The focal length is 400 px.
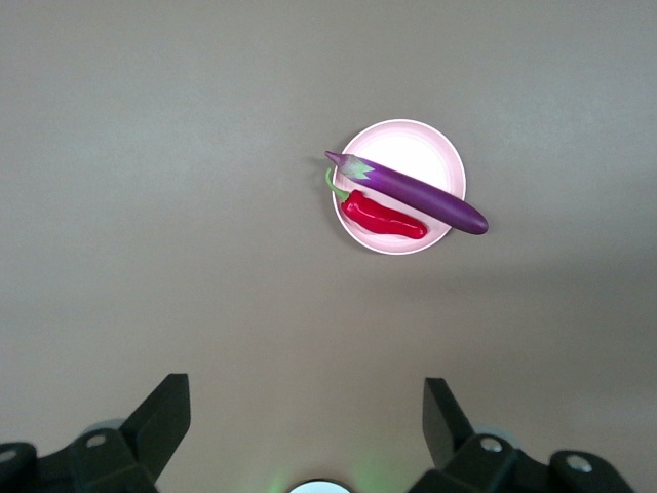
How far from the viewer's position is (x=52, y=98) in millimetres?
582

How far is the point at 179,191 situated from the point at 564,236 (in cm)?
61.2

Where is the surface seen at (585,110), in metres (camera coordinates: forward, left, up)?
(0.599, -0.386, 0.213)

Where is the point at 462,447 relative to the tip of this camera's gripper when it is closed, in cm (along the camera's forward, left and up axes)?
(-5.6, -4.6, 0.8)

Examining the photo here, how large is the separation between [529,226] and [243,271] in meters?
0.460

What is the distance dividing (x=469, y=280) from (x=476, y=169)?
17.7 cm

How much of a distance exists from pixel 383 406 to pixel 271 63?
57.9 centimetres

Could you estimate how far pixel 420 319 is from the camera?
0.655m

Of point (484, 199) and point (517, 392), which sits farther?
point (517, 392)

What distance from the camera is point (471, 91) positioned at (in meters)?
0.592

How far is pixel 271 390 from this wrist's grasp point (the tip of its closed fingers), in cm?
54.7

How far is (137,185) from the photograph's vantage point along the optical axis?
0.608 meters

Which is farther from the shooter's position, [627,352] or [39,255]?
[627,352]

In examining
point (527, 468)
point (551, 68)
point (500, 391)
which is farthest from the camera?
point (500, 391)

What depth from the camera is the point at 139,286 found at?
2.089ft

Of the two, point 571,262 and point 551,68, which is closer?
point 551,68

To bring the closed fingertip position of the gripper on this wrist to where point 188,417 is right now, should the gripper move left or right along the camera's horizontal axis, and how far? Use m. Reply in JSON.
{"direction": "left", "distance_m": 0.046}

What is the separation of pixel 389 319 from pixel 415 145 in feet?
0.917

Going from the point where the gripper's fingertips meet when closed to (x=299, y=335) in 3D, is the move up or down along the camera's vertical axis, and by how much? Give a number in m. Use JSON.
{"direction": "down", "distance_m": 0.077}

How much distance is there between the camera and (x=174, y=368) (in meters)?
0.663

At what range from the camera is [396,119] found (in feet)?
1.961

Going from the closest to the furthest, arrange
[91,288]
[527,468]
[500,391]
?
1. [527,468]
2. [91,288]
3. [500,391]

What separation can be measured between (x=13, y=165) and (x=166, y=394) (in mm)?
658

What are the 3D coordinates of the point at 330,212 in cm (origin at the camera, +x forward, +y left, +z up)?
(62.2, 0.3, 6.1)

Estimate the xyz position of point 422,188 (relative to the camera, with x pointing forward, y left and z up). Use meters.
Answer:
(0.560, -0.128, 0.088)

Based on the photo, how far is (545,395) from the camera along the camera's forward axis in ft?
2.242

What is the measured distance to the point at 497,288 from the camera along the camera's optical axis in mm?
647
